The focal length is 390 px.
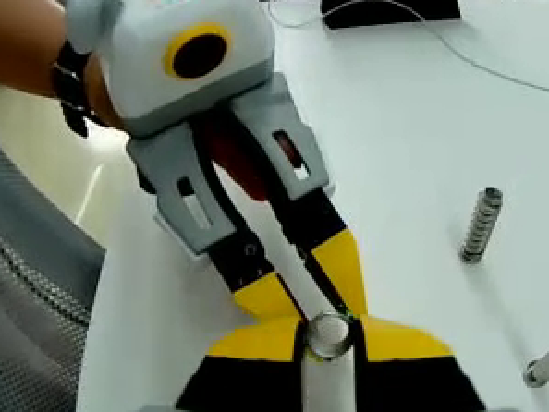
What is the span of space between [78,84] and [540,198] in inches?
13.41

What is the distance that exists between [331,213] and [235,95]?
0.238 ft

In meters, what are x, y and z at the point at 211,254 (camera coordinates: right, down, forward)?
(-0.027, 0.021, 0.165)

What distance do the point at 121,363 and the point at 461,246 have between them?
0.752 feet

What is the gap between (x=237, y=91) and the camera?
7.05 inches

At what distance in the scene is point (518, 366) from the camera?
176 mm

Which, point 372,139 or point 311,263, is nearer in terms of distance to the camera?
point 311,263

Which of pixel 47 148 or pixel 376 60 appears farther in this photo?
pixel 47 148

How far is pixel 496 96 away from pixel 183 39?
1.182 ft

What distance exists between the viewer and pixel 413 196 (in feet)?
0.916

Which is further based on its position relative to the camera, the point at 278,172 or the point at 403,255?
the point at 403,255

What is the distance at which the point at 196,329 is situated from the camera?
8.84 inches

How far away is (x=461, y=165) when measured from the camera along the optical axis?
295mm

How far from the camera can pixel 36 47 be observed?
0.219m

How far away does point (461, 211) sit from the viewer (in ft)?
0.858

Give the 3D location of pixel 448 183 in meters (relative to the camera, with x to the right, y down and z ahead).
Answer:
(0.134, -0.014, 0.282)

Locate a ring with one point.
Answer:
[324,333]

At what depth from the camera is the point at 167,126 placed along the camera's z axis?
0.574ft
